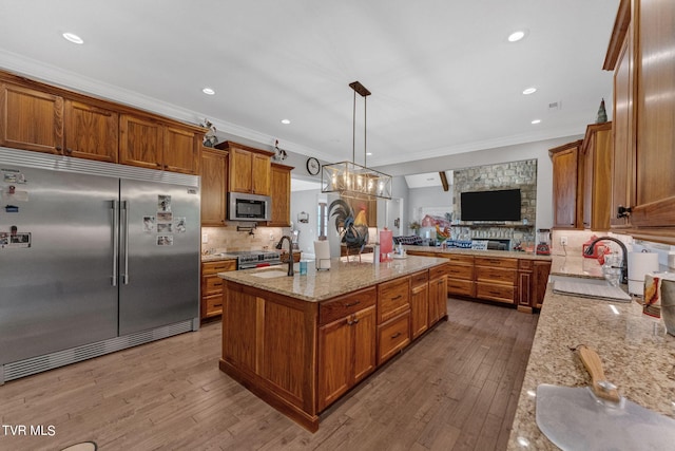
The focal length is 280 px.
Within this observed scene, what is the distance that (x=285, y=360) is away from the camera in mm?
1975

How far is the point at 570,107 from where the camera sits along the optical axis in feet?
12.1

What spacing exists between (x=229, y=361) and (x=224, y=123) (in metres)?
3.45

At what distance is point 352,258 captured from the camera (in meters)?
3.58

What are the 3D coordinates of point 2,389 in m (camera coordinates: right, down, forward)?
(-2.68, 1.31, 2.25)

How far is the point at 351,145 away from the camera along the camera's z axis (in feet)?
18.0

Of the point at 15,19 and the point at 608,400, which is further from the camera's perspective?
the point at 15,19

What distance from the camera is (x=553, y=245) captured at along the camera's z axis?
14.9 feet

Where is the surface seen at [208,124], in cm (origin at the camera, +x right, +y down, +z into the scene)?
(-186, -145, 404)

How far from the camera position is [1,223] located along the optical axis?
2.30 metres

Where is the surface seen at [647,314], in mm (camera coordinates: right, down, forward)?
(1590, 455, 1444)

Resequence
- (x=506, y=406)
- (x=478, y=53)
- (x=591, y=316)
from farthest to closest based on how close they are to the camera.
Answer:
1. (x=478, y=53)
2. (x=506, y=406)
3. (x=591, y=316)

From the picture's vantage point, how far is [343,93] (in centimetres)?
337

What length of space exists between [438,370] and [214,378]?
1988mm

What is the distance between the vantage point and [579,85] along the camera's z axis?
122 inches

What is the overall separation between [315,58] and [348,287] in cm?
215

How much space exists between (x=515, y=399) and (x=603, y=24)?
9.68 feet

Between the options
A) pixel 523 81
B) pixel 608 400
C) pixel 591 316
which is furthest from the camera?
pixel 523 81

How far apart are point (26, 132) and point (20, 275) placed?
1220 millimetres

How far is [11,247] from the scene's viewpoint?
2.33 m

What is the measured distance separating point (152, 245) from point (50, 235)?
81cm

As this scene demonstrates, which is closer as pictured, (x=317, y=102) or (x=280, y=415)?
(x=280, y=415)
